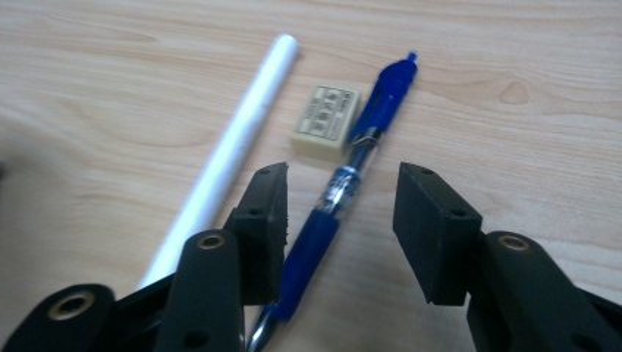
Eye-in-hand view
- Find the small cream eraser and give the pixel.
= (327,122)
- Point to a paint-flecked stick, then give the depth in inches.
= No paint-flecked stick in view
